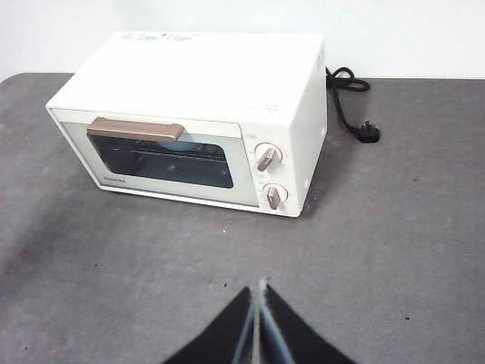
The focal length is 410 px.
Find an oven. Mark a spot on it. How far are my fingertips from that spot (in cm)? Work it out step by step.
Where the fingertips would meet: pixel (260, 295), depth ≈ 13.4 cm
Oven: pixel (194, 118), depth ≈ 51.3 cm
Ahead = object depth − fingertip depth = 51.3 − 13.4 = 37.9 cm
Right of the fingertips ≈ -8.2 cm
Down from the fingertips ≈ -14.9 cm
Total distance = √(ahead² + right² + down²) = √(37.9² + (-8.2)² + (-14.9)²) = 41.5 cm
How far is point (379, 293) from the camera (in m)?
0.547
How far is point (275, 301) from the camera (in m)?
0.118
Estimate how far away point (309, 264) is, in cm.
59.0
